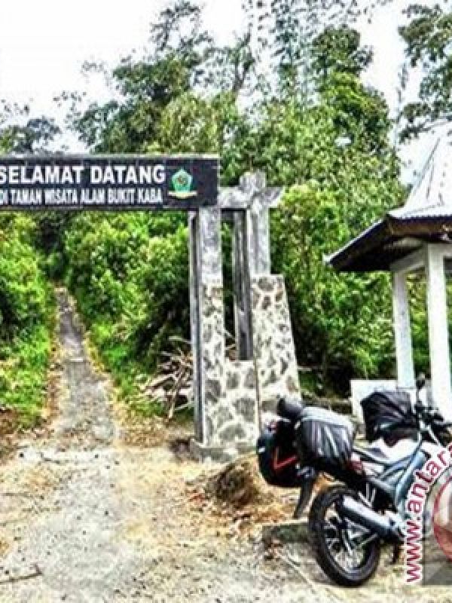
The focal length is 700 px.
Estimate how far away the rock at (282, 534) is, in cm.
475.8
